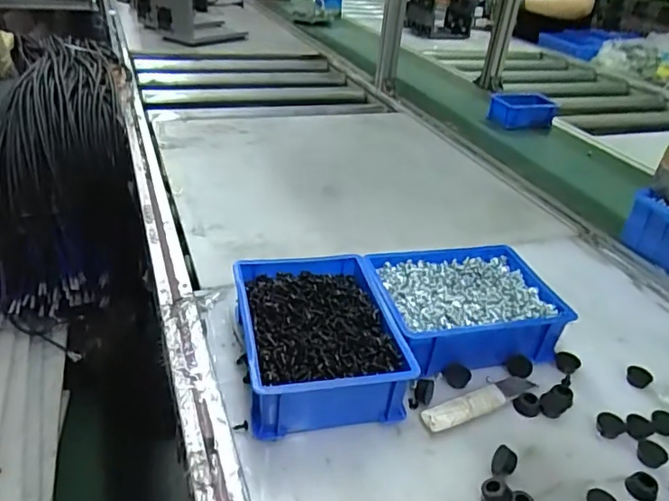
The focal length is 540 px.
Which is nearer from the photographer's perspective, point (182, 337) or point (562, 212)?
point (182, 337)

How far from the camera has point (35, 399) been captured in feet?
3.12

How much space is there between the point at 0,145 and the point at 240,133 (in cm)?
42.7

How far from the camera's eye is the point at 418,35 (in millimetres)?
2207

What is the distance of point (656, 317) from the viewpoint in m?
0.66

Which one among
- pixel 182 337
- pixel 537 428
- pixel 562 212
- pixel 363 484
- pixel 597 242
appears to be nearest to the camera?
pixel 363 484

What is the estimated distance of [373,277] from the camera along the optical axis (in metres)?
0.59

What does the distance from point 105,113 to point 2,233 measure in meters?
0.30

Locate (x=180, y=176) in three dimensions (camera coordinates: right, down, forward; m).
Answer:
(-0.261, -0.126, 0.914)

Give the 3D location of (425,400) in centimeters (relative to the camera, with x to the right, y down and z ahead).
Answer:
(8.6, 14.2, 51.0)

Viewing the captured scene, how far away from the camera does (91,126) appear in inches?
40.87

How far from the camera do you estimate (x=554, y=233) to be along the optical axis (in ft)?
2.74

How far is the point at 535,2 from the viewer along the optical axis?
87.72 inches

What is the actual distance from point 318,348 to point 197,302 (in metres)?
0.20

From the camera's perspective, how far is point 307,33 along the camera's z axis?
1930 mm

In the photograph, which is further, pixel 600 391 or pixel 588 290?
pixel 588 290

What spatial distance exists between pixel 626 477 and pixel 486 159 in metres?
0.67

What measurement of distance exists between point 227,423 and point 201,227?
0.34m

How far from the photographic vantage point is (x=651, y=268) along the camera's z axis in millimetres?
767

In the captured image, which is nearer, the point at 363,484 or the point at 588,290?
the point at 363,484

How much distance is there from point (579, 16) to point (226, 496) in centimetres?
244.7

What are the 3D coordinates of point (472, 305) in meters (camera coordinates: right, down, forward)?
(0.149, 0.060, 0.580)

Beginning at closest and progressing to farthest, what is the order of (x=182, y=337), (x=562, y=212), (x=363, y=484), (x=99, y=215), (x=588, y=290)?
1. (x=363, y=484)
2. (x=182, y=337)
3. (x=588, y=290)
4. (x=562, y=212)
5. (x=99, y=215)
